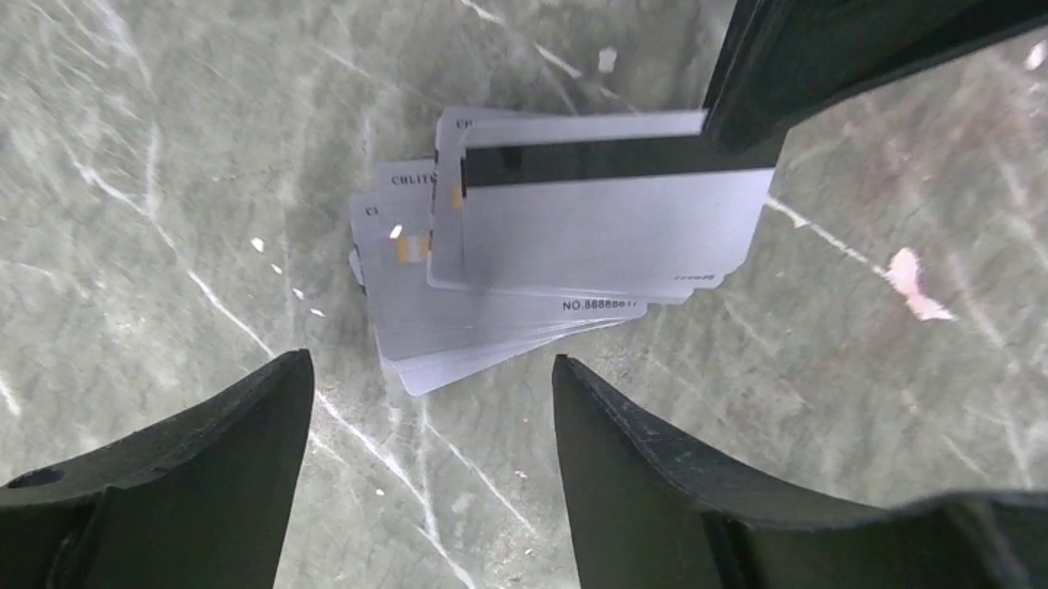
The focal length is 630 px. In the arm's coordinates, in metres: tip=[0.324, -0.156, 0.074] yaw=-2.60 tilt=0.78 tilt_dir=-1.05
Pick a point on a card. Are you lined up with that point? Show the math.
Card: pixel (610, 210)
Where the gripper would land if lowered straight down: (436, 330)
Error right in the picture ≈ 0.051 m
Error up in the picture ≈ 0.039 m
Picture right, in the arm's axes = (cos(yaw), sin(yaw)) = (cos(-2.60), sin(-2.60)) = (-0.857, -0.516)
Picture up, in the arm's axes = (-sin(yaw), cos(yaw)) = (0.516, -0.857)
Move = error right × picture right + error up × picture up = 0.051 × (-0.857, -0.516) + 0.039 × (0.516, -0.857) = (-0.024, -0.060) m
Target = tip + move = (0.324, -0.156) + (-0.024, -0.060) = (0.300, -0.216) m
Length of the move = √((-0.024)² + (-0.060)²) = 0.065 m
Lined up (within 0.02 m)? 0.065 ≥ 0.02, so no
